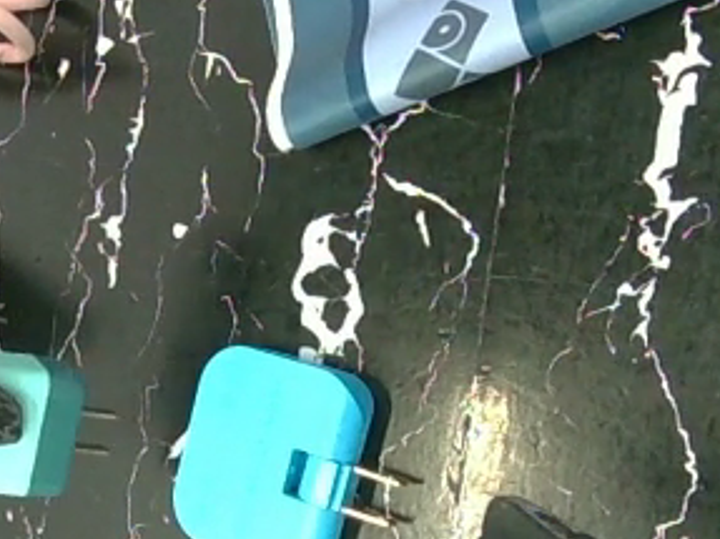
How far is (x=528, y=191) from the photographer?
0.289m

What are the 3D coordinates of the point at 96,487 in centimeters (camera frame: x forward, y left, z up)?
(34.5, 9.6, -7.9)

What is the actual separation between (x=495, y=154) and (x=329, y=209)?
54mm

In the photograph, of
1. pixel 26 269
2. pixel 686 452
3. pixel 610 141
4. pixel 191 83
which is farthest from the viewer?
pixel 26 269

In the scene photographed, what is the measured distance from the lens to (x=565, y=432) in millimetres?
274

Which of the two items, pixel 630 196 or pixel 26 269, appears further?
pixel 26 269

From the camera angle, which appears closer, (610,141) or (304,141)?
(610,141)

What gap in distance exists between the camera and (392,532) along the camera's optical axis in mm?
291

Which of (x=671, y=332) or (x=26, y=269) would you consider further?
(x=26, y=269)

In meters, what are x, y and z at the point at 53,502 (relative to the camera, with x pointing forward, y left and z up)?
(0.354, 0.115, -0.088)

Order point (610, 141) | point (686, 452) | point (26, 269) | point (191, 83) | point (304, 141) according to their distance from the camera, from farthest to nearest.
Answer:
1. point (26, 269)
2. point (191, 83)
3. point (304, 141)
4. point (610, 141)
5. point (686, 452)

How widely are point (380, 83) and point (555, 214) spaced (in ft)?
0.203

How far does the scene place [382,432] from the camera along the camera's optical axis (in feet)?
0.975

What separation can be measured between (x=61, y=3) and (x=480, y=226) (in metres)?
0.199

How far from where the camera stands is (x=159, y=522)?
33.0cm

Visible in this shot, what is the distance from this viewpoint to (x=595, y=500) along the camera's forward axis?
0.876 ft

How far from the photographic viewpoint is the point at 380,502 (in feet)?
0.966

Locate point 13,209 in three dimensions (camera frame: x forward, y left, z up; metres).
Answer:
(0.384, 0.138, 0.025)

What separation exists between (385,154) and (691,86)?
0.086 metres

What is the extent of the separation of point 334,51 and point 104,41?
109 millimetres

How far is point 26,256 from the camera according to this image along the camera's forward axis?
377 mm

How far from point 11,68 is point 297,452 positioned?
21.0 cm

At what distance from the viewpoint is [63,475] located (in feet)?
0.960
